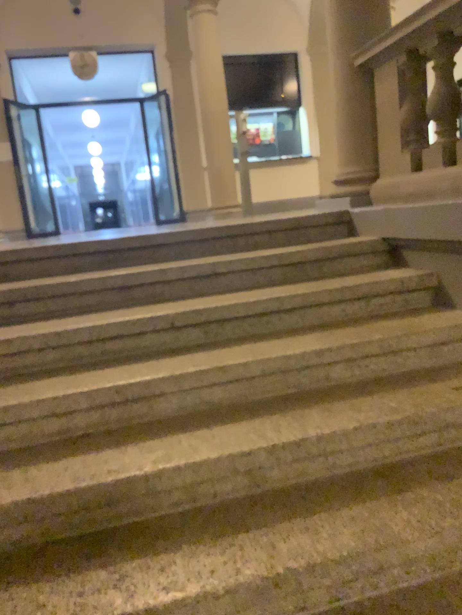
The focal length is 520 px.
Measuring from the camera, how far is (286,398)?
1825mm

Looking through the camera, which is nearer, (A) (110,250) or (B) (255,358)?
(B) (255,358)

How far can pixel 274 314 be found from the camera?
2.18 m

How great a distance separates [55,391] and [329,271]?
1.40 m

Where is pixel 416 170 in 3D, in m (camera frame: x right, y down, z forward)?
(0.97, -0.68, 2.70)

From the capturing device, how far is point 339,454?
159cm

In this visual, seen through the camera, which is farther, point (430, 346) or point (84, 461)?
point (430, 346)

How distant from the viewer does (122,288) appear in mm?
2367

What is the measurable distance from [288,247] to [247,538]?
160 cm

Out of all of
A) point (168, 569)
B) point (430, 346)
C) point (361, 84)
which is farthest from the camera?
point (361, 84)

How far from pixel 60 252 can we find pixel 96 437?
1210mm

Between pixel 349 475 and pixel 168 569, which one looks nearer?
pixel 168 569

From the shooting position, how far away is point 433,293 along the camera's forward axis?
7.54 ft

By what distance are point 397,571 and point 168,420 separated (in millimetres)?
814

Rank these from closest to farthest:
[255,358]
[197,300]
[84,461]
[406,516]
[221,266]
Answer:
[406,516] < [84,461] < [255,358] < [197,300] < [221,266]

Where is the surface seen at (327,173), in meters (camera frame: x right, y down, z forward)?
(0.63, -0.83, 3.36)

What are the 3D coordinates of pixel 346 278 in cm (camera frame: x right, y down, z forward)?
(52, -10, 230)

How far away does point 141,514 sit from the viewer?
1463mm

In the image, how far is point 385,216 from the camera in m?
2.42

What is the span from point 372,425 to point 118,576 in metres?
0.84

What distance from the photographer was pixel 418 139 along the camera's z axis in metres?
2.66

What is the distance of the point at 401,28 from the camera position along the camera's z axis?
2516mm

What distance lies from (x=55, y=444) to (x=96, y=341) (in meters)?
0.48
